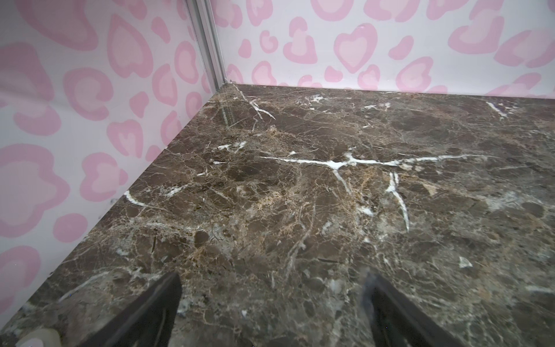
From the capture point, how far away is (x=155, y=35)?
31.7cm

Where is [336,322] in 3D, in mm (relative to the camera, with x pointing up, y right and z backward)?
(-106, 49, -147)

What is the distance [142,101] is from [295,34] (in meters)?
0.283

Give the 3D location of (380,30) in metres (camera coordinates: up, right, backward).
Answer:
(0.217, 0.176, -0.317)

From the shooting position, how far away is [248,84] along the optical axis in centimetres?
43.3

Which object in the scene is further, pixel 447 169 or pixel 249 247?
pixel 447 169

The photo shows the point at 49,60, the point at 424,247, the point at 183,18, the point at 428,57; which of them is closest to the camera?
the point at 424,247

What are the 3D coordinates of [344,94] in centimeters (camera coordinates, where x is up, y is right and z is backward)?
(14.1, 13.7, -37.4)

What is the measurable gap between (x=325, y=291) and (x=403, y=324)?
3.86 inches

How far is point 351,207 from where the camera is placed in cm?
21.1

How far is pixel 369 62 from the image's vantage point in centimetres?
34.8

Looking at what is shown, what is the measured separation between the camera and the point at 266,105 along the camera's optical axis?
1.224ft

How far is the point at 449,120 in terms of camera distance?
29.0cm

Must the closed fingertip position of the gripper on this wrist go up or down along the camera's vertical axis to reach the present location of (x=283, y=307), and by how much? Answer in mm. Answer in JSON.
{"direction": "down", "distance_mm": 52}

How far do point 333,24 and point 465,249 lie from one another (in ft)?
1.127

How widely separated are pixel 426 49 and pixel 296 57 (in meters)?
0.213

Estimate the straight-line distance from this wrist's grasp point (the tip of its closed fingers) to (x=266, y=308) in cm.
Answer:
8.2

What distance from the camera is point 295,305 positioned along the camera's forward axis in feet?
0.516

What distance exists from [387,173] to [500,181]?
113 mm

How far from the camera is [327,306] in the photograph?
6.07 inches

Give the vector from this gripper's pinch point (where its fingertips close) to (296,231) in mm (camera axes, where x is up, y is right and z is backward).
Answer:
(-6, 24, -104)

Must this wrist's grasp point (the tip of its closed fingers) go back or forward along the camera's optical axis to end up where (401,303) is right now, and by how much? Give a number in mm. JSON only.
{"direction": "back", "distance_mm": 21}

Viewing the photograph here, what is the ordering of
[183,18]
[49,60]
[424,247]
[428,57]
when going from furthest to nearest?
[183,18]
[428,57]
[49,60]
[424,247]

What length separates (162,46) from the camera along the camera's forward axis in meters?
0.330

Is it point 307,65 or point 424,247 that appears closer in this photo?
point 424,247

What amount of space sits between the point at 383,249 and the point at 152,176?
29.6cm

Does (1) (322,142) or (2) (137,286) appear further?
(1) (322,142)
